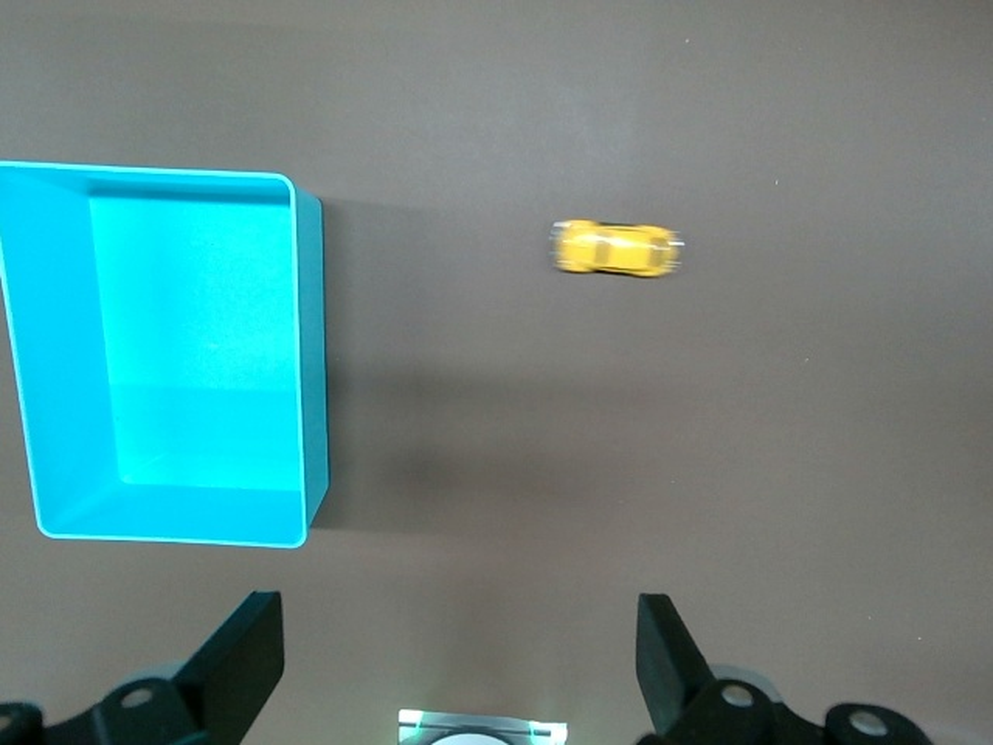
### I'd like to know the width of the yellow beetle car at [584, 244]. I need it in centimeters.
4.5 centimeters

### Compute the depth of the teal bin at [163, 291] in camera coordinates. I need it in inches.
23.0 inches

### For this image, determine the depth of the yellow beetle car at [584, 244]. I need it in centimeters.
56.7 centimeters

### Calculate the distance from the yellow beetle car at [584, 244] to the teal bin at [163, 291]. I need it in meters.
0.411 meters

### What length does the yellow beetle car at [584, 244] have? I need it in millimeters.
123 millimeters

